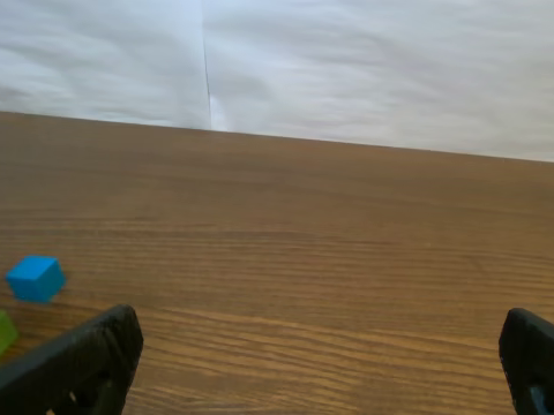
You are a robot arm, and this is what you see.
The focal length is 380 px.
If the blue cube at (35, 277) is the target, is a leftward correction in the camera view the wrong move? -> no
Which gripper side, left or right, should face the blue cube at (35, 277) for a sideways push, as the camera sees it? -> left
